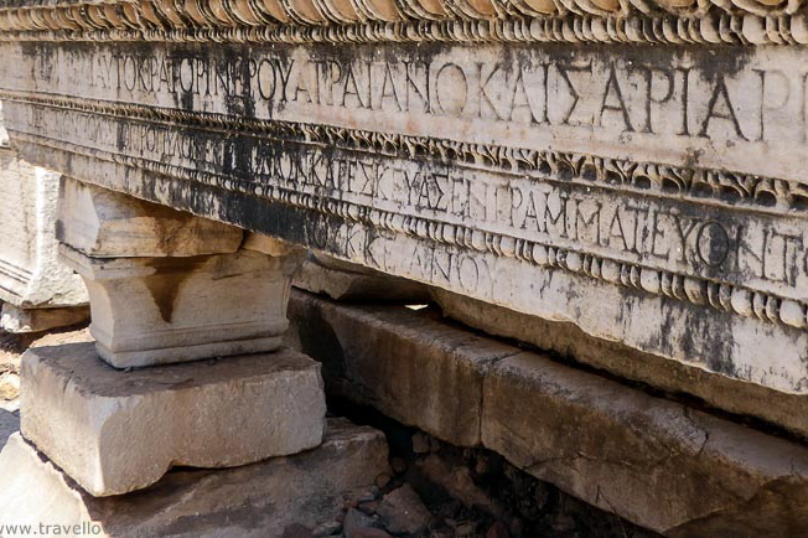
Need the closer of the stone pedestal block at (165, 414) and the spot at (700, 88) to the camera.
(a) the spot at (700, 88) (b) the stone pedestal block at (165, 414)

a

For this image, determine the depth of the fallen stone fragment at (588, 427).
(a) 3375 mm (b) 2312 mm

a

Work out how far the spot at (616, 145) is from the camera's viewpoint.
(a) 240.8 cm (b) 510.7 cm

a

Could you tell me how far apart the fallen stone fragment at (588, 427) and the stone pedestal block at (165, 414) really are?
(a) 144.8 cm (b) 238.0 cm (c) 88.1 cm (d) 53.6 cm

c

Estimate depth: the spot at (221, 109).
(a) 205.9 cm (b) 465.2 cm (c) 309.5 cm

c

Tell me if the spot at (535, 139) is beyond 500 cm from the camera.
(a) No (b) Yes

a

